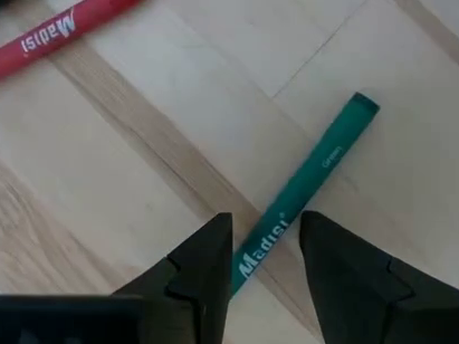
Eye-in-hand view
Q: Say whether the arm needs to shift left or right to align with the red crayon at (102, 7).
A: Left, no doubt.
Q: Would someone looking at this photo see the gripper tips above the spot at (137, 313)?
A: Yes.
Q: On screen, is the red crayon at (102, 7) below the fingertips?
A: No.
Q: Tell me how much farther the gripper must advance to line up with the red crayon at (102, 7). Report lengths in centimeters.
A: Roughly 1.9 cm ahead of the tips.
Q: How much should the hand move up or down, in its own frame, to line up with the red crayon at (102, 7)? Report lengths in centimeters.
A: Shift 6.3 cm up.
